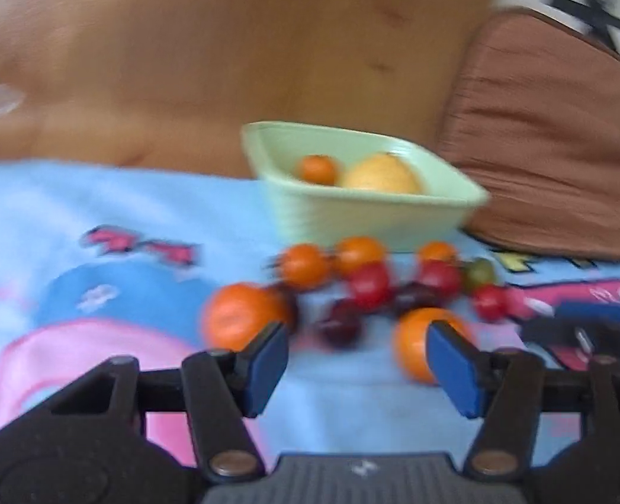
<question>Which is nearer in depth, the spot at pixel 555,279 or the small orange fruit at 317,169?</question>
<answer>the spot at pixel 555,279</answer>
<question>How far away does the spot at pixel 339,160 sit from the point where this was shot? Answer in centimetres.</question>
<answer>42.6 centimetres, roughly.</answer>
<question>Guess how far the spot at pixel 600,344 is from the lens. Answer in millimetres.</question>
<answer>I'd say 150 millimetres.</answer>
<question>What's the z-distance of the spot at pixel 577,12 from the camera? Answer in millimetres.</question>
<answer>386 millimetres.</answer>
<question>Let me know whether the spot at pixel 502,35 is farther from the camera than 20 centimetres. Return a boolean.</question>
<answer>True</answer>
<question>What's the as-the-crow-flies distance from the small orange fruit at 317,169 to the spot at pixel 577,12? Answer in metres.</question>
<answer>It's about 0.362 metres.</answer>
